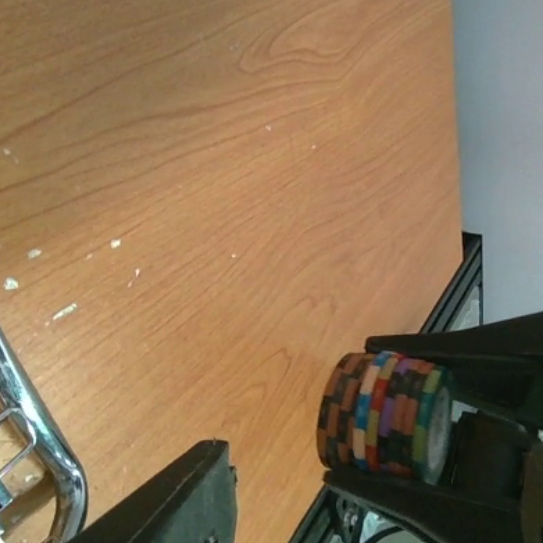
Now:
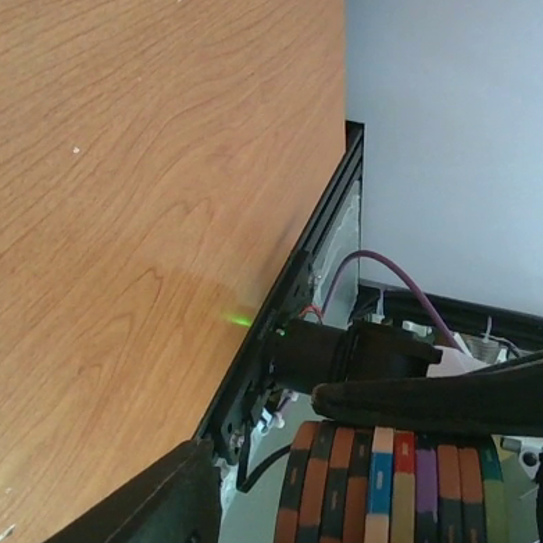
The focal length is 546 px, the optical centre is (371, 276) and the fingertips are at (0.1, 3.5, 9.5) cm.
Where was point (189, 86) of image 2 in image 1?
[318, 208]
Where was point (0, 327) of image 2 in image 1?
[173, 379]
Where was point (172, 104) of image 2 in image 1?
[305, 222]
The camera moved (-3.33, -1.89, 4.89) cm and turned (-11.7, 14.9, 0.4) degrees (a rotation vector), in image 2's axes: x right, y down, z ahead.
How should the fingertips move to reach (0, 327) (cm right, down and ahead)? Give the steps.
Match in image 1: (173, 379)
Lens distortion: small
Without the rotation = (173, 379) rotated by (11.7, -14.9, -0.4) degrees = (-3, 274)
Parallax in y = 274 − 327 = -53 px
Pixels from centre = 274 − 276 = -2 px
Depth = (focal length × move down − pixels from centre × move ahead) ÷ parallax = (546 × (-1.89) − (-2) × 4.89) ÷ (-53) = (-1031.94 − (-9.78)) ÷ (-53) = -1022.16 ÷ (-53) = 19.3 cm
Right of the camera ≈ -13.4 cm
Down from the camera ≈ 1.8 cm
From the fingertips = (right, down, depth) − fingertips = (-13.4, 1.8, 19.3) − (0.1, 3.5, 9.5) = (-13.5, -1.7, 9.8) cm
Would the fingertips close on that exact spot? no
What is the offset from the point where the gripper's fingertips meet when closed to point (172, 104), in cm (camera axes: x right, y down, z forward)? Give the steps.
Match in image 1: (305, 222)
Lens distortion: small
Without the rotation = (305, 222) rotated by (11.7, -14.9, -0.4) degrees = (145, 98)
Parallax in x = 145 − 172 = -27 px
Pixels from centre = 145 − 371 = -226 px
Depth = (focal length × move right − pixels from centre × move ahead) ÷ parallax = (546 × (-3.33) − (-226) × 4.89) ÷ (-27) = (-1818.18 − (-1105.14)) ÷ (-27) = -713.04 ÷ (-27) = 26.4 cm
Right of the camera ≈ -9.7 cm
Down from the camera ≈ -8.4 cm
From the fingertips = (right, down, depth) − fingertips = (-9.7, -8.4, 26.4) − (0.1, 3.5, 9.5) = (-9.8, -11.9, 16.9) cm
Would the fingertips close on that exact spot? no
